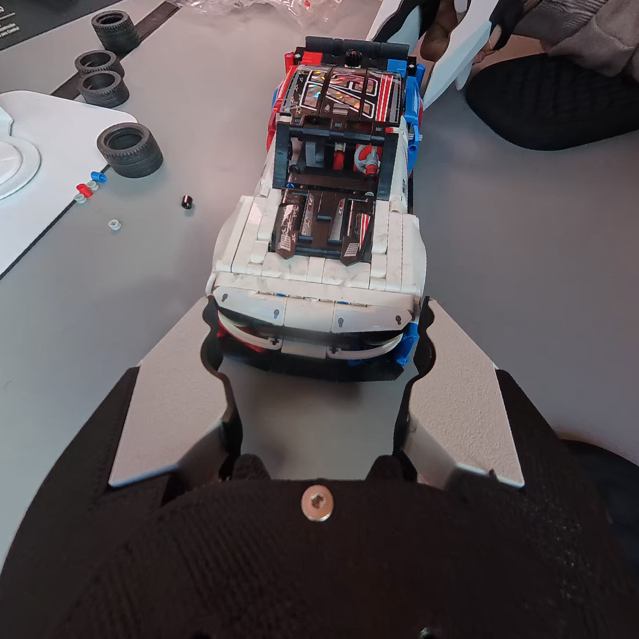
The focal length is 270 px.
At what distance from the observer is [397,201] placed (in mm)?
161

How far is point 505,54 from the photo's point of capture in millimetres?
327

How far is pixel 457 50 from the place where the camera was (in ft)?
0.682

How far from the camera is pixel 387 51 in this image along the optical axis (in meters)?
0.222

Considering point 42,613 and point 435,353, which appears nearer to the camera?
point 42,613

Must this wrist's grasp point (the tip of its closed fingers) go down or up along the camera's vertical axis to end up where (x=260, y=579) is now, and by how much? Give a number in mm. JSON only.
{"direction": "down", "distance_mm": 54}

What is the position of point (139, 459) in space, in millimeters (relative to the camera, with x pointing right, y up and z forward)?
(-41, -32, 61)

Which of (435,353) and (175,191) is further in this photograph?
(175,191)

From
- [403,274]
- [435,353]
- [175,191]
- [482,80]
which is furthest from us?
[482,80]

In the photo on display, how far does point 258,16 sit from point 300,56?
242 mm

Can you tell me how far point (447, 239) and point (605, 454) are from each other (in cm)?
15.6

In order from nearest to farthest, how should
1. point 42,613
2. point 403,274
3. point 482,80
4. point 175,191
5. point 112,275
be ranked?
point 42,613 → point 403,274 → point 112,275 → point 175,191 → point 482,80

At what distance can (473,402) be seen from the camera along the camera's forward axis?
7.5cm

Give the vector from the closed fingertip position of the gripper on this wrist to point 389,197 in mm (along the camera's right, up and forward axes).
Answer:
(42, 59, 8)

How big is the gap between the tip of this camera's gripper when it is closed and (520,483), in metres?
0.116

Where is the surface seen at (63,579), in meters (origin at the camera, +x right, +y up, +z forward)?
(-0.042, -0.043, 0.044)

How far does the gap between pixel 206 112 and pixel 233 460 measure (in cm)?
32.3

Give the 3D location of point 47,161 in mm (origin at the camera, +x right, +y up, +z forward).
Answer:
(-239, 138, 235)

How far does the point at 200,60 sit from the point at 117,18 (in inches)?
4.40

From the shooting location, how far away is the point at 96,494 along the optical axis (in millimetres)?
55

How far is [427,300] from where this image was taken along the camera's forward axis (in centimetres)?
12.6

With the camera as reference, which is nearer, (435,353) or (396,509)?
(396,509)

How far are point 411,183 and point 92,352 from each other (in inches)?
10.63

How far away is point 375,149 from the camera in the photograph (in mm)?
168

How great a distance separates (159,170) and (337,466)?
0.909 feet

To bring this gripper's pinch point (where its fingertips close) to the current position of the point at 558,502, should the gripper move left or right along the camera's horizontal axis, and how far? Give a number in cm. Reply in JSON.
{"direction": "right", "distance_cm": 4.8}

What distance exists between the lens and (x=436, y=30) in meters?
0.258
